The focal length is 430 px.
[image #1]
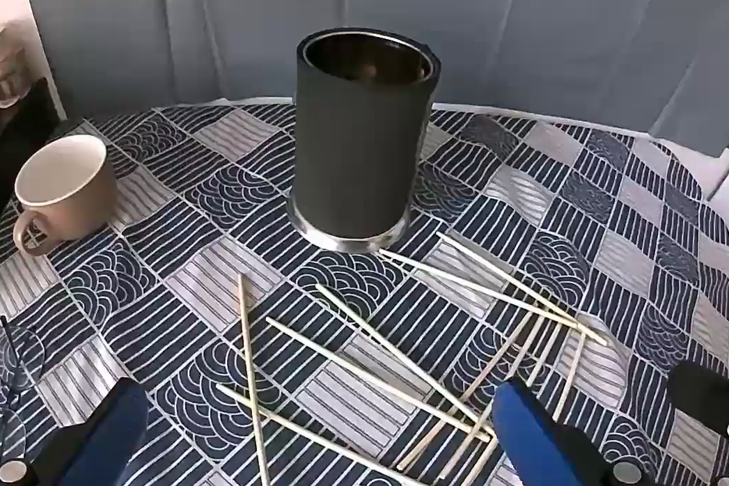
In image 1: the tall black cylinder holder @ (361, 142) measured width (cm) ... 10
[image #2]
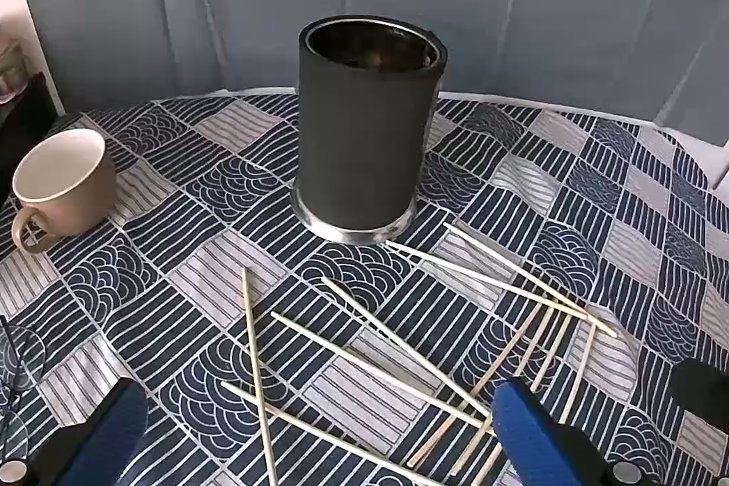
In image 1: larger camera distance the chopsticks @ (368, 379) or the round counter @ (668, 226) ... round counter
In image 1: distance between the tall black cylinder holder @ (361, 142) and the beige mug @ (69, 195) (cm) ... 25
